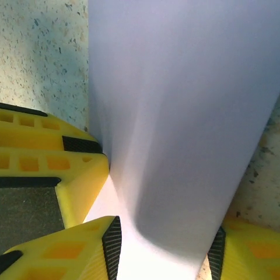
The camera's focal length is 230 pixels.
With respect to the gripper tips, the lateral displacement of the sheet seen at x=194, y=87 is 1.0 cm right.
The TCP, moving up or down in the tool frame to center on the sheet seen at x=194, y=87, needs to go 5.4 cm up.
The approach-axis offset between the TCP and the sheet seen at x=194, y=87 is 1.0 cm.
